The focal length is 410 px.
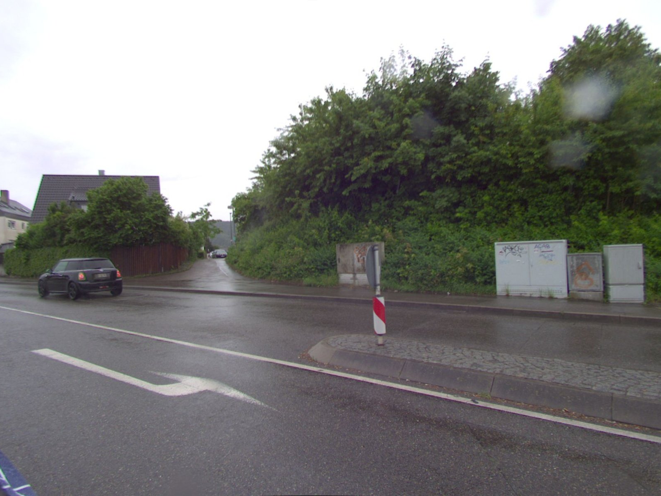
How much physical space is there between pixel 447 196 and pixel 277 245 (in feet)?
28.7

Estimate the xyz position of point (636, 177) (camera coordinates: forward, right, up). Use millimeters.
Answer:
(13108, 9442, 2118)

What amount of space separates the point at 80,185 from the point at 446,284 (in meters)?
37.6

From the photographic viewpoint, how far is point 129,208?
2246 centimetres

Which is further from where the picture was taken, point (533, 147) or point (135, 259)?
point (135, 259)

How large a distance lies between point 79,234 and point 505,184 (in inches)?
845

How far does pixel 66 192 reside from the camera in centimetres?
3701

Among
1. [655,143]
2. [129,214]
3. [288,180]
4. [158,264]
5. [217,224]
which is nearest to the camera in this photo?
[655,143]

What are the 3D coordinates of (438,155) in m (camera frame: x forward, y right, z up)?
(15.78, 4.09, 3.42)

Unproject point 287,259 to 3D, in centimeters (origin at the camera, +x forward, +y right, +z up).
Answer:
(1798, -188, -51)

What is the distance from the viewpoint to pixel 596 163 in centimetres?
1375

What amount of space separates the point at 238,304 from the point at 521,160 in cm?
1105

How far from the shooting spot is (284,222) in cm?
2339

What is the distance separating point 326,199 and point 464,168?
688cm

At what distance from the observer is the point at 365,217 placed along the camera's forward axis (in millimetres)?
18366

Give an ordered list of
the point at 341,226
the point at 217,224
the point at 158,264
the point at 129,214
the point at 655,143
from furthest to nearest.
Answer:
the point at 217,224
the point at 158,264
the point at 129,214
the point at 341,226
the point at 655,143

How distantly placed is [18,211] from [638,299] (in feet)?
258

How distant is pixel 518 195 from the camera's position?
15.1 m

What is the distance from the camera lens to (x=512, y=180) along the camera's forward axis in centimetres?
1568

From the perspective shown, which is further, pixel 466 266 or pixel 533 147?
pixel 533 147

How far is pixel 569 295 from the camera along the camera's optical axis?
11322mm

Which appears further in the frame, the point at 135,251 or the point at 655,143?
the point at 135,251

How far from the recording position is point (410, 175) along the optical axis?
55.4ft
